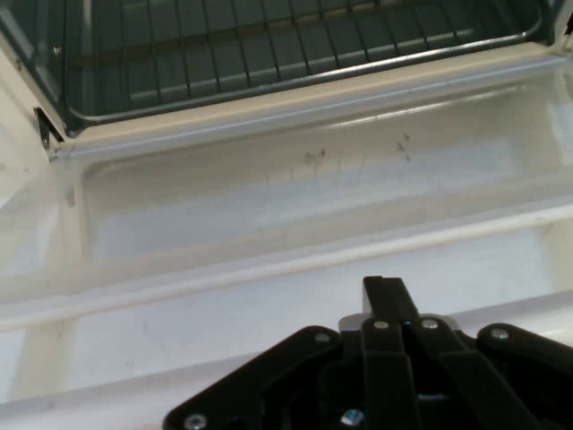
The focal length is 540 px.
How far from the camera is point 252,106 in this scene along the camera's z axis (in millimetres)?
405

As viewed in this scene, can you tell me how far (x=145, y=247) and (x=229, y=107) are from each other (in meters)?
0.126

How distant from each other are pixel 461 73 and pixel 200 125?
20.0 centimetres

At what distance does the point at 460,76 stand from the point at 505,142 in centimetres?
6.7

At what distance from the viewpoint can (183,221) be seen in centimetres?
42.7

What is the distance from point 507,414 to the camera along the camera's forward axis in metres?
0.094

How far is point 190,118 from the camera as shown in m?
0.406

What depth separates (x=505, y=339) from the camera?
132mm

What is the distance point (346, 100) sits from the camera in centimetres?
41.0

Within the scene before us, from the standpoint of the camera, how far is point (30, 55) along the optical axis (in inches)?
14.18

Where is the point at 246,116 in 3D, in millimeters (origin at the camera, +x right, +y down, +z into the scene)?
(-30, -73, 406)

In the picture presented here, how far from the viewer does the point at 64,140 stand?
1.341ft

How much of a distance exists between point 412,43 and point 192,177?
20.4 centimetres

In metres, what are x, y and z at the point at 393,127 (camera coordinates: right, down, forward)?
(0.087, -0.071, 0.445)

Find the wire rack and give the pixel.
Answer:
[269, 45]
